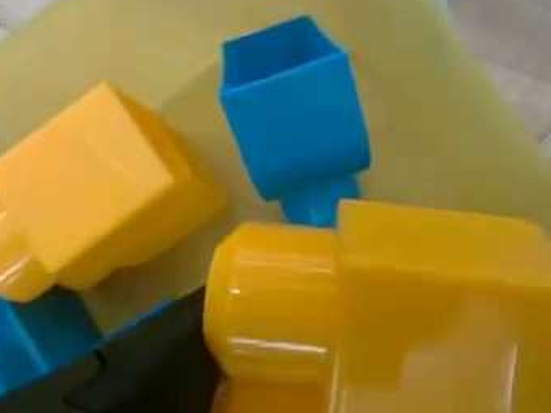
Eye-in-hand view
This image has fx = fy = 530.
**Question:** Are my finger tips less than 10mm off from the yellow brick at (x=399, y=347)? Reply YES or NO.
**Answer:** NO.

